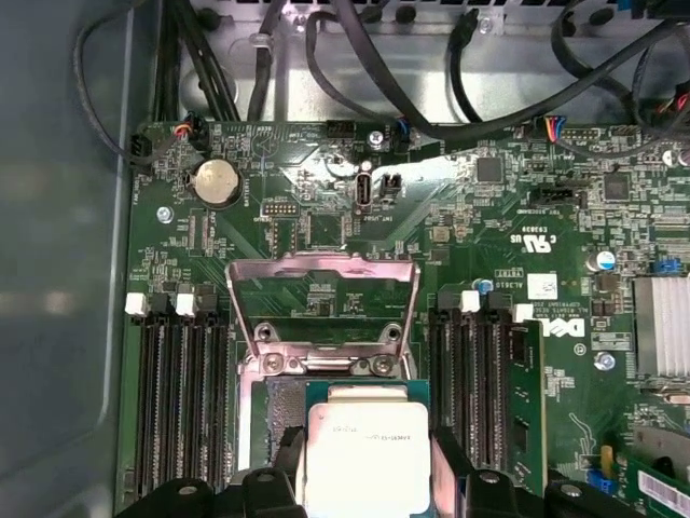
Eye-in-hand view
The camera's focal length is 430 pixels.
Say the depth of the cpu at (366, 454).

150 mm

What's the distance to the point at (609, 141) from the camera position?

196 mm

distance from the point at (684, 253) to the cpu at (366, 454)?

168 mm

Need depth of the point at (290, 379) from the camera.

182 mm

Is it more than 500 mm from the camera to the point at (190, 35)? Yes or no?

no

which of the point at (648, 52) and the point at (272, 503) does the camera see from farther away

the point at (648, 52)

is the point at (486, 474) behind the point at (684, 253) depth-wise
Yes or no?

no

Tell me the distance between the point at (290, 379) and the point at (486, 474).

93 mm

